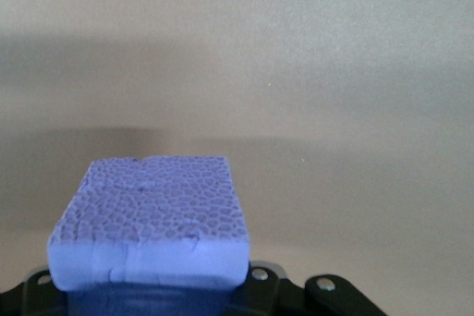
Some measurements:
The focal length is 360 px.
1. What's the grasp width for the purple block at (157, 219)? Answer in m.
Side to side, the width of the purple block at (157, 219) is about 0.057 m.
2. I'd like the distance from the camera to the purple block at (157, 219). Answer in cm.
From the viewpoint of this photo, the purple block at (157, 219) is 11.1 cm away.
